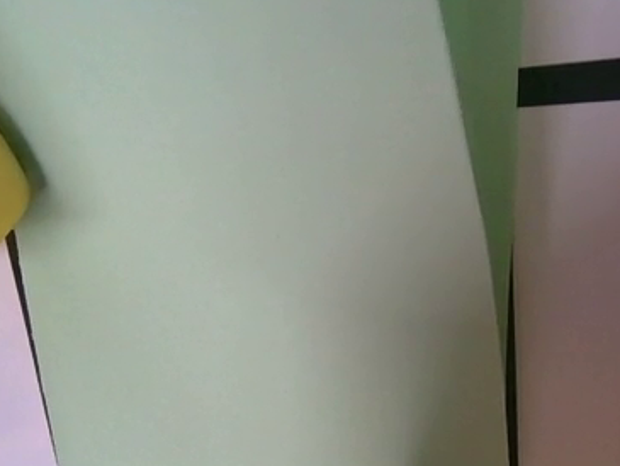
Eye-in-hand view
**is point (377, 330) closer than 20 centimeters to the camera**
yes

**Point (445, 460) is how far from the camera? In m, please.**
Depth: 0.084 meters.

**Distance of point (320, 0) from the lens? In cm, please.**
Point (320, 0) sits about 8.2 centimeters away.

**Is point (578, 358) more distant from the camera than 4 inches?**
no

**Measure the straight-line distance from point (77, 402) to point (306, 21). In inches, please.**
The distance is about 3.5 inches.

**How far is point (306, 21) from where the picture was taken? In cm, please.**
8.4 centimeters, roughly.

